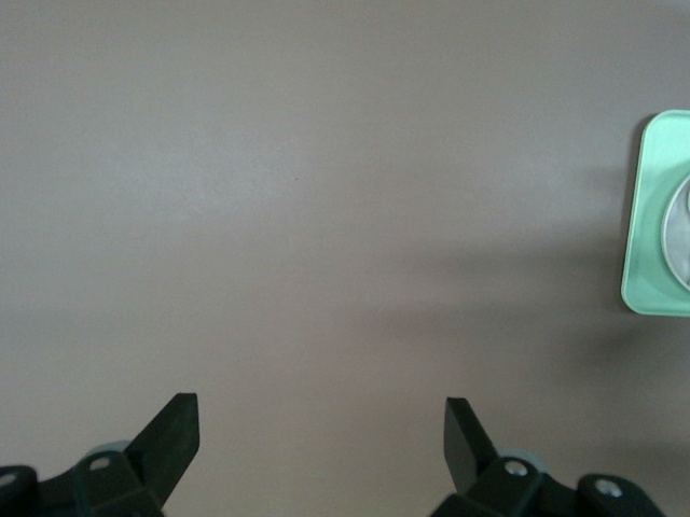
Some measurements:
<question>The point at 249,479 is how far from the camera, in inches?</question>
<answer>22.8 inches.</answer>
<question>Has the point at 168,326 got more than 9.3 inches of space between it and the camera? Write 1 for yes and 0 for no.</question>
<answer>1</answer>
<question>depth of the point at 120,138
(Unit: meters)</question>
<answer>0.528 meters.</answer>
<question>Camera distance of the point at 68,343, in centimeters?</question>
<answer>55.5 centimeters.</answer>
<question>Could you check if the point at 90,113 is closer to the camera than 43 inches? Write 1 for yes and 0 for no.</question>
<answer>1</answer>
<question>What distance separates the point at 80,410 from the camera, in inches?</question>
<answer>22.2 inches.</answer>
